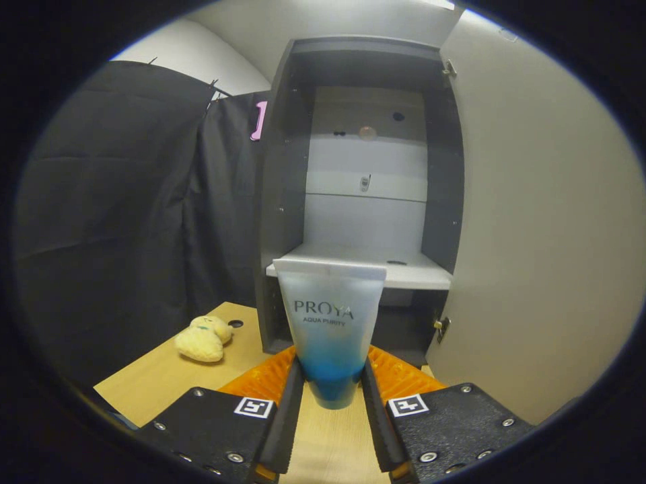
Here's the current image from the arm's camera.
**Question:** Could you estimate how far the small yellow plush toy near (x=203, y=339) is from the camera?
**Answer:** 439 millimeters

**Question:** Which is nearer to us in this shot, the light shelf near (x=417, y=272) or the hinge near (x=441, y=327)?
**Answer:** the hinge

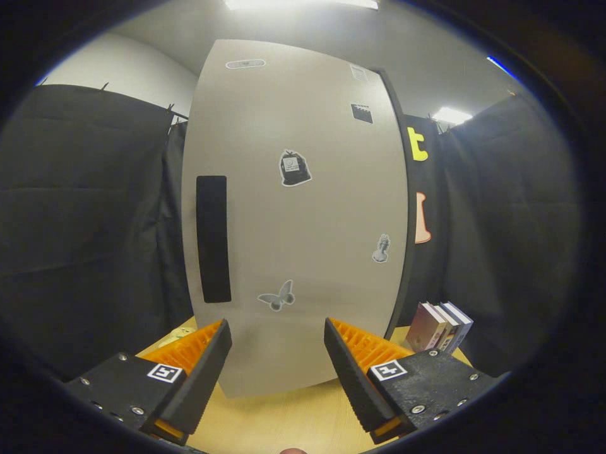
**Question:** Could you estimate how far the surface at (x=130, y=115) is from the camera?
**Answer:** 651 millimeters

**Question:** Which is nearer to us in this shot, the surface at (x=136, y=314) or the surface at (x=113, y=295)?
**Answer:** the surface at (x=113, y=295)

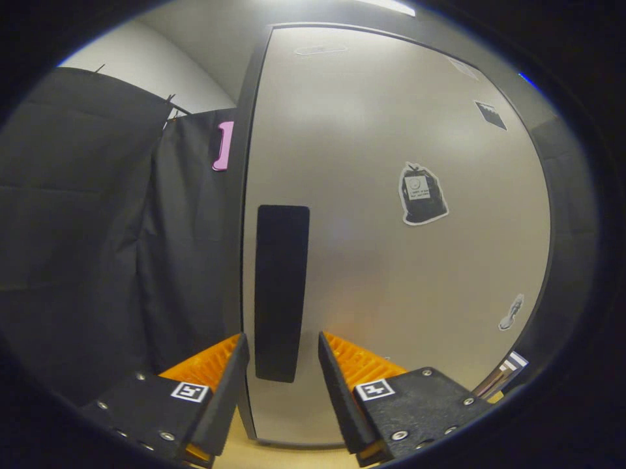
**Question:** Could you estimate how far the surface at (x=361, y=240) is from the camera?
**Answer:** 141 millimeters

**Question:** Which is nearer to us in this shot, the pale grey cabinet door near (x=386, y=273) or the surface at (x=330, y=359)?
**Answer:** the surface at (x=330, y=359)

